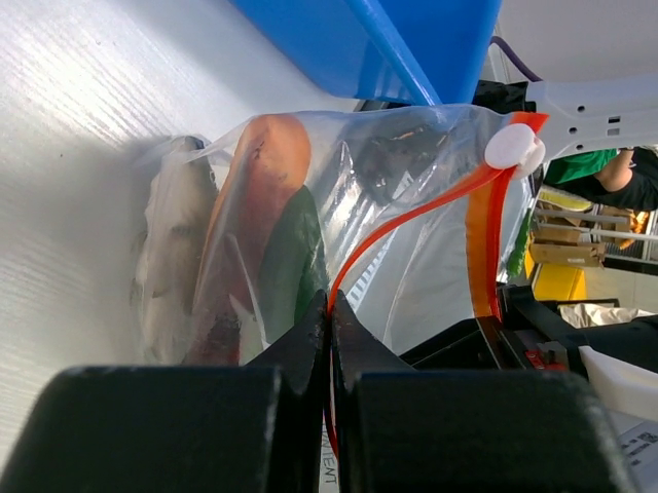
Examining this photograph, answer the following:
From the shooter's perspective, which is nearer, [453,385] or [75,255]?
[453,385]

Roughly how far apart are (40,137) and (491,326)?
257 mm

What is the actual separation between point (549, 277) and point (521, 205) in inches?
149.73

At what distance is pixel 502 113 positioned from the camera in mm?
365

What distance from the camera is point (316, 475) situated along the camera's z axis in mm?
76

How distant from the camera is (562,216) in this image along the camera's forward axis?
383.2cm

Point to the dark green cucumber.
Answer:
[293,262]

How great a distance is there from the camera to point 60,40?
224mm

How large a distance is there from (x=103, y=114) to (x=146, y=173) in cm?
4.2

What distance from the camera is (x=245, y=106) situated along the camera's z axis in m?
0.319

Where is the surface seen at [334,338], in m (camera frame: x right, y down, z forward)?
(0.001, 0.023, 0.099)

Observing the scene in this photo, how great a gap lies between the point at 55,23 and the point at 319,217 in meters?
0.194

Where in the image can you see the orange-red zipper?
[411,218]

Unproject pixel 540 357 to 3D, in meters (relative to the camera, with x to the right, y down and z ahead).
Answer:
(0.079, 0.043, 0.150)

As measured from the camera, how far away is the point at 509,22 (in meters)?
0.628

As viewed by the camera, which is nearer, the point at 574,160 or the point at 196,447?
the point at 196,447

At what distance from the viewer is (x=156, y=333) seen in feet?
0.886

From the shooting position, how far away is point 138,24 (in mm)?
252

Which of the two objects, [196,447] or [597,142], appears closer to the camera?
[196,447]
